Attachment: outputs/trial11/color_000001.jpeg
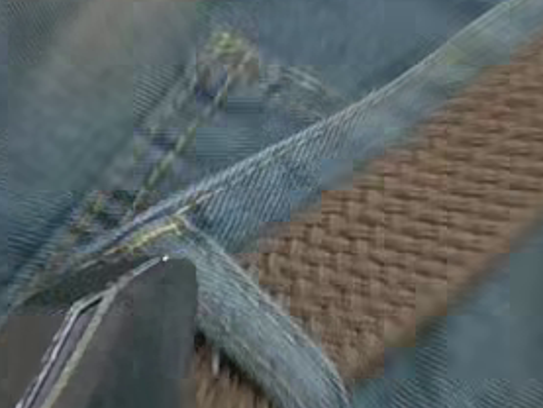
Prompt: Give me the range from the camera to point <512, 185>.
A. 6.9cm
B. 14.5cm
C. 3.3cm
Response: B

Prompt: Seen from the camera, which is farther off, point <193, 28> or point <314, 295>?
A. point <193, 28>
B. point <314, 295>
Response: A

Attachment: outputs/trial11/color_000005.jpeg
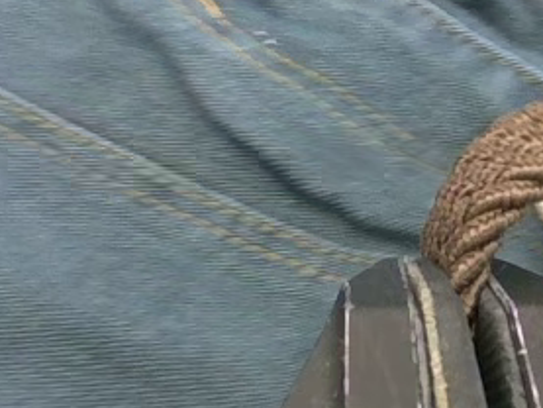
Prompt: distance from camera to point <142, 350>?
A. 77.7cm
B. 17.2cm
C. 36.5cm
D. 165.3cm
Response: B

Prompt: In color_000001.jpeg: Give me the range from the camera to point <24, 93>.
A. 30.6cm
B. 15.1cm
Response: B

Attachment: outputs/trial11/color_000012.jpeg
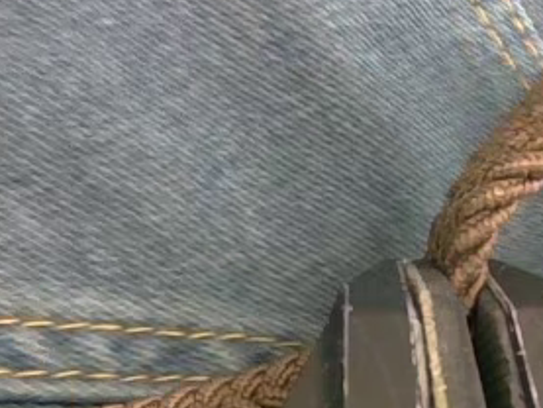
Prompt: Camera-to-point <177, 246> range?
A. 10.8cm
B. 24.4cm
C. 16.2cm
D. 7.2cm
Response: A

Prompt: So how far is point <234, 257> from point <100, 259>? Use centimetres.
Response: 1.8cm.

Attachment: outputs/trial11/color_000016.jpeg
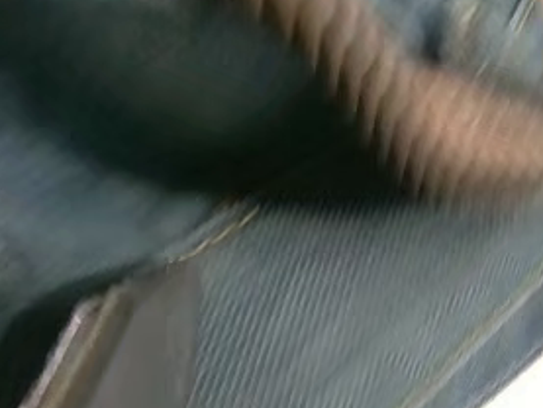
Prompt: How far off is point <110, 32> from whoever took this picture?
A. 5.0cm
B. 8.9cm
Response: B

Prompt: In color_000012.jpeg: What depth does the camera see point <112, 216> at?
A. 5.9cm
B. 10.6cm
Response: B

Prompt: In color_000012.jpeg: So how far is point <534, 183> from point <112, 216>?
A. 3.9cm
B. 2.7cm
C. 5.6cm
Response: C

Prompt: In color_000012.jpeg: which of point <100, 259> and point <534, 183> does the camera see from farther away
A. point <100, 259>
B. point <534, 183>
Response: A

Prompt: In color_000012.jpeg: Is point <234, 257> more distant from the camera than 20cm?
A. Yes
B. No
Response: B

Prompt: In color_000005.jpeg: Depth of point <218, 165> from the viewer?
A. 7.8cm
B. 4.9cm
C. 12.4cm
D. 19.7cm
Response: D

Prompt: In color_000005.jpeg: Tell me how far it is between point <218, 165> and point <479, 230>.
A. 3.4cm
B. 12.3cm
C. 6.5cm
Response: B

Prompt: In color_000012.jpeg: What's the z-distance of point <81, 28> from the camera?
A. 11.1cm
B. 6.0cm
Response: A

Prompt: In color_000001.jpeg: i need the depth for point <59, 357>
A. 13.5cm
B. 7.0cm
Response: B

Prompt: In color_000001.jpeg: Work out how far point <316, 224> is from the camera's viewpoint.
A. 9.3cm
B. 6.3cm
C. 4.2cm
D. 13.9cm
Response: D

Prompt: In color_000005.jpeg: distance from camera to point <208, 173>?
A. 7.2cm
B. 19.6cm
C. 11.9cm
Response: B

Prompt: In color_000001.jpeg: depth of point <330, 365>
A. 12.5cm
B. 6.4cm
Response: A

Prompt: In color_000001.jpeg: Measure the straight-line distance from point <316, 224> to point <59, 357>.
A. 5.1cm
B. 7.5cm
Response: B

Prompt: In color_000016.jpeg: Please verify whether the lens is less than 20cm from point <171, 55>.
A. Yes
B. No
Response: A

